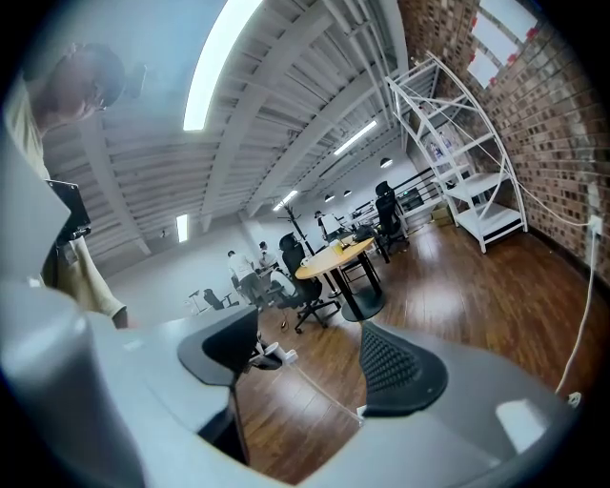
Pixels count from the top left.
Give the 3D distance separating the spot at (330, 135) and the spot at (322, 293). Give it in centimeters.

364.4 centimeters

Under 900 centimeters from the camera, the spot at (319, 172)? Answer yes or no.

yes

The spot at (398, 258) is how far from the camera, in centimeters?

197.4 centimeters

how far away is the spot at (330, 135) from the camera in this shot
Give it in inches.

124.2 inches

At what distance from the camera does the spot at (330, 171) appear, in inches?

176.9 inches

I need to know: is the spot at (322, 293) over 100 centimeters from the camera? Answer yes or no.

yes

